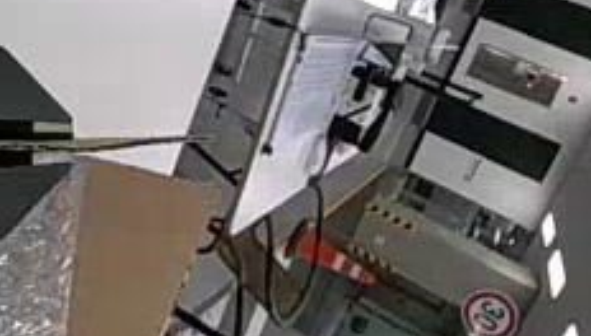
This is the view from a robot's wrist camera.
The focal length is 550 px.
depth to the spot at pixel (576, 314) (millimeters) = 5520
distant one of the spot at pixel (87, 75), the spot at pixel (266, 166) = spot at pixel (266, 166)
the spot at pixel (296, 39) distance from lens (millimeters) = 988
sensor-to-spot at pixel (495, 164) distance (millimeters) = 9293
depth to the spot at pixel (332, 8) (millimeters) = 1077
